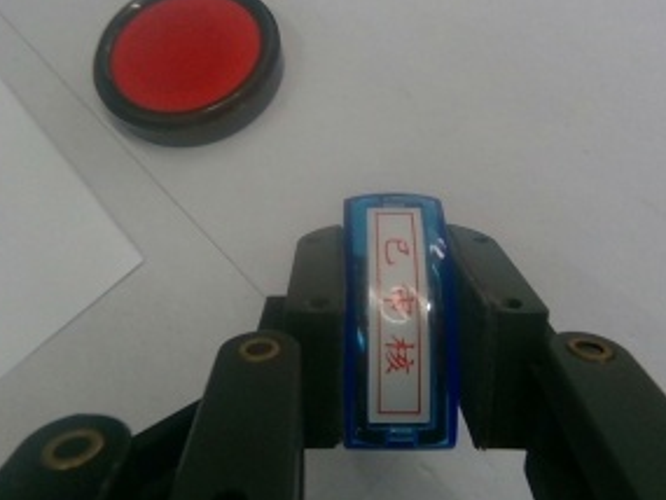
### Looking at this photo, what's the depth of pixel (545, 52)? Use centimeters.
18.5 cm, roughly.

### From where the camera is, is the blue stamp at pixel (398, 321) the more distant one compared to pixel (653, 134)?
no

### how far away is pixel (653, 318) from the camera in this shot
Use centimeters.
14.8 cm from the camera.

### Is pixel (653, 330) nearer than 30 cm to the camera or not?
yes

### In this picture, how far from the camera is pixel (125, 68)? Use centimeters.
I'd say 18.3 cm.

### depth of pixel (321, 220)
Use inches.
About 6.6 in from the camera.

